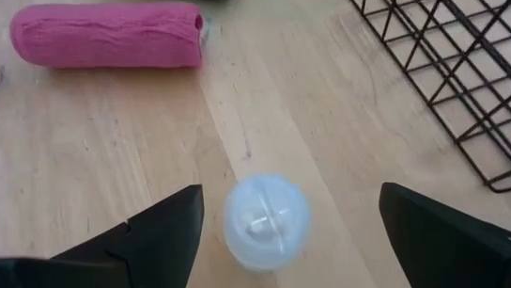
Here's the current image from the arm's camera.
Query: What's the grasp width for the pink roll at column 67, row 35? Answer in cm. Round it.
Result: About 3 centimetres across.
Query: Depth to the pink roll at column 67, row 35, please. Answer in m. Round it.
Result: 0.17 metres, roughly.
